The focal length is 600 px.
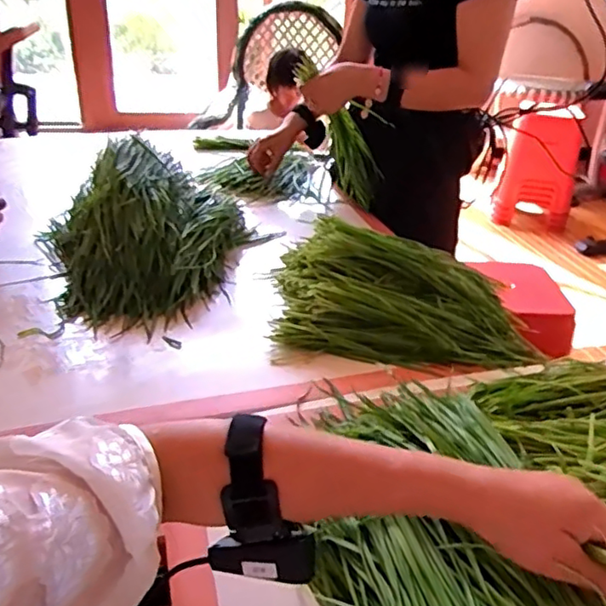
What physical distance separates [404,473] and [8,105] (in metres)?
2.731

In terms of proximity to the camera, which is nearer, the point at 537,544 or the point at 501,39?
the point at 537,544

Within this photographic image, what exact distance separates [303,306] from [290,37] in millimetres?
1679

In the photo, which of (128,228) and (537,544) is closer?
(537,544)

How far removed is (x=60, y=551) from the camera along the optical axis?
0.964ft

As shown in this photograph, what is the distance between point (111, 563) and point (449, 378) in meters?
0.488

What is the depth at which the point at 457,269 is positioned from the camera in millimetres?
850

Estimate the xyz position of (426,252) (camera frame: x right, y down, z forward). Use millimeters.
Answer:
(173, -71, 842)

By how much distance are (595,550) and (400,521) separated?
0.147 meters

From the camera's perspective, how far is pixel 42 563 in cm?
28.1

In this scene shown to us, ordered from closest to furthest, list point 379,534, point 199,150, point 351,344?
point 379,534, point 351,344, point 199,150

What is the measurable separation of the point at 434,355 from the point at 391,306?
0.082 metres

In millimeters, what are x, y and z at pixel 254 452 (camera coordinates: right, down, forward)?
(-30, 95, 383)

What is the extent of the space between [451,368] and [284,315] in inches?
8.67

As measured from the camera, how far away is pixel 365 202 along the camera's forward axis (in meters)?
1.193

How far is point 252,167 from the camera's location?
1264mm

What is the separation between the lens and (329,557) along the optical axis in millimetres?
490

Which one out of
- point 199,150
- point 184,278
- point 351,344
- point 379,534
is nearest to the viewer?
point 379,534

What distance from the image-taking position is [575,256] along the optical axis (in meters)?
2.644

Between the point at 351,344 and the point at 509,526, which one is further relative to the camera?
the point at 351,344

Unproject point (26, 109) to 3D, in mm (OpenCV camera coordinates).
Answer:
(-1192, -836, 2605)

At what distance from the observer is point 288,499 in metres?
0.387

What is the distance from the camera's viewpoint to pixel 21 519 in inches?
11.14
